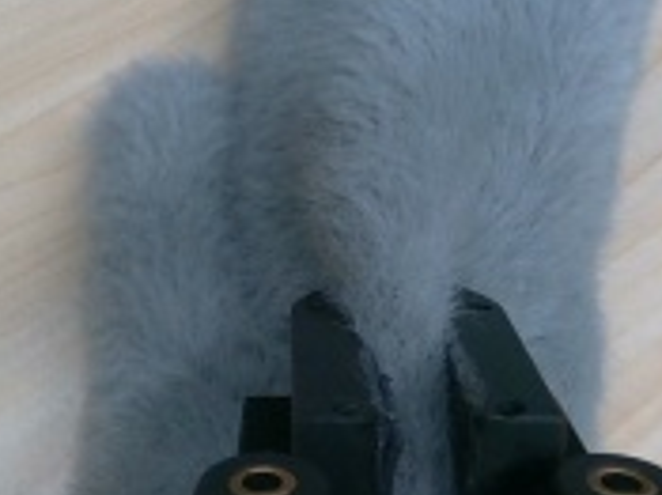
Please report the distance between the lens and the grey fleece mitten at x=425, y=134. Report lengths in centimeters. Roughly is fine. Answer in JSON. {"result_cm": 10}
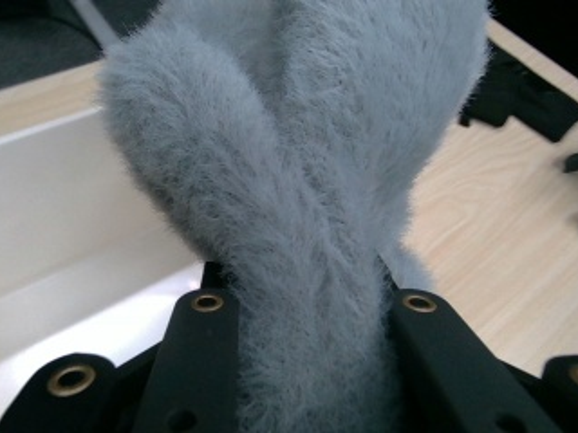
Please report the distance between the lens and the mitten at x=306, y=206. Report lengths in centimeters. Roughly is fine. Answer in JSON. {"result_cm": 8}
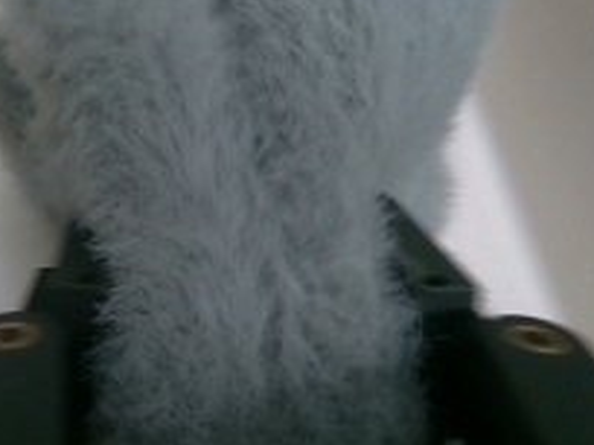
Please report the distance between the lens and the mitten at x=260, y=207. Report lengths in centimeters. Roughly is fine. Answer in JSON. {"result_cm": 8}
